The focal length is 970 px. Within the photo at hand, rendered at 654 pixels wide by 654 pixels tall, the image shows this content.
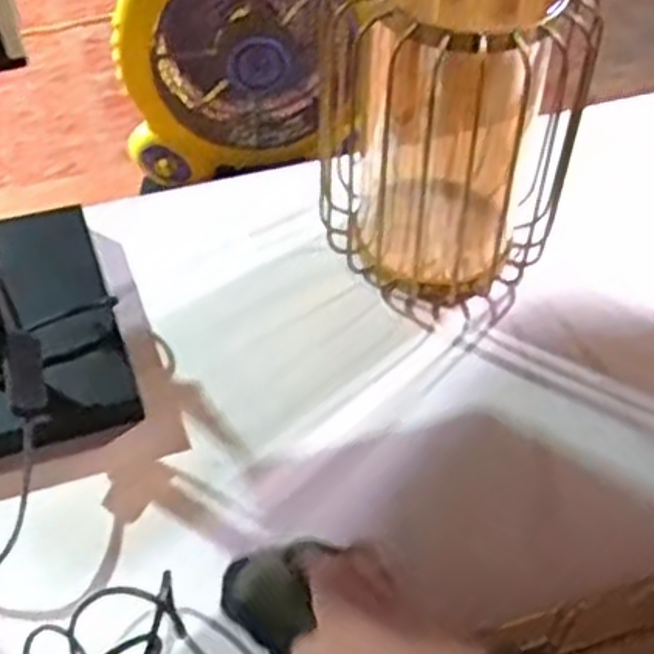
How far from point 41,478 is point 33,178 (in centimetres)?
184.1

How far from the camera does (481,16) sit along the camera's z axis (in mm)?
793

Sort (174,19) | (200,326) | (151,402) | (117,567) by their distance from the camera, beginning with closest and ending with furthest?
(117,567) → (151,402) → (200,326) → (174,19)

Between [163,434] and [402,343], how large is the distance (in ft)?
0.765

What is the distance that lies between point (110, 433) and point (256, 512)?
13.1 cm

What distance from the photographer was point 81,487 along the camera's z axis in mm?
726

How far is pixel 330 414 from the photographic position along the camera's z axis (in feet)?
2.775

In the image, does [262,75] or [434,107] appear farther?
[262,75]

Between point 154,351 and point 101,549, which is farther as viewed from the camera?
point 154,351

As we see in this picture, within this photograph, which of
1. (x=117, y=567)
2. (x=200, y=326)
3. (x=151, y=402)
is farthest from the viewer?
(x=200, y=326)

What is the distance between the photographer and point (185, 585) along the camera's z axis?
2.231ft

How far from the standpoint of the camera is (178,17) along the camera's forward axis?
1378mm

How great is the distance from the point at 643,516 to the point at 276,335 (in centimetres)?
34.8

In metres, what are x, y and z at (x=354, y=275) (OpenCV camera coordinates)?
(0.025, -0.047, 0.891)

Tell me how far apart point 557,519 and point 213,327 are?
339mm

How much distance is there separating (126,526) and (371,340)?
0.921ft

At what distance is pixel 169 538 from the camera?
70.5 cm

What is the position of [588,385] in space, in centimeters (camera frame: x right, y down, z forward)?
(23.1, 5.1, 84.9)

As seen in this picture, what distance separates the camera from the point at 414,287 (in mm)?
885

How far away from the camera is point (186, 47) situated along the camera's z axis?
141.1 cm

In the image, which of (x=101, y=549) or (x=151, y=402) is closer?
(x=101, y=549)

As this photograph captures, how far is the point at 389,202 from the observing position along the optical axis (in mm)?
879

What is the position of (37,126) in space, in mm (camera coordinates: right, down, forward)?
(-754, -522, 2587)
